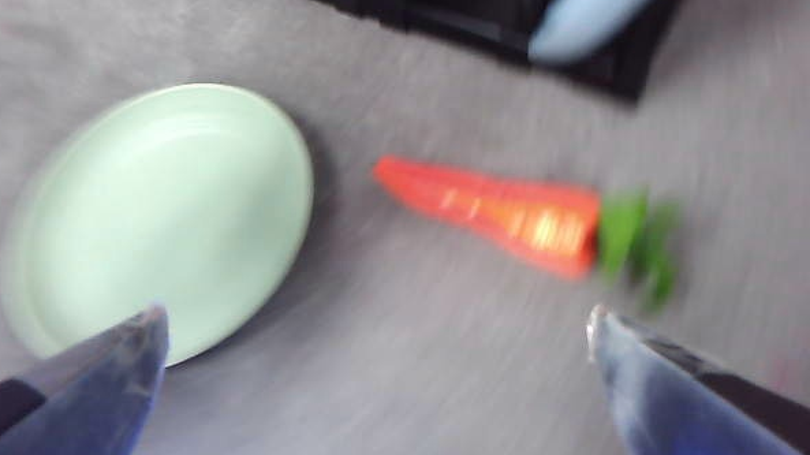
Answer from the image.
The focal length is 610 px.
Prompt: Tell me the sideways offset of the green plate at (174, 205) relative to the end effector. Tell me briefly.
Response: Around 141 millimetres to the left.

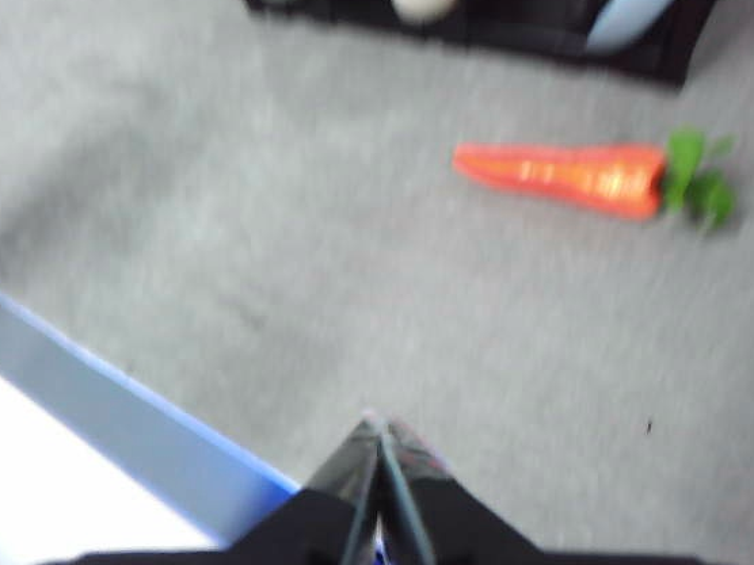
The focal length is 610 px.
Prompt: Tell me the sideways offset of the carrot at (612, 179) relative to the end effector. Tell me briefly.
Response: Around 140 millimetres to the right.

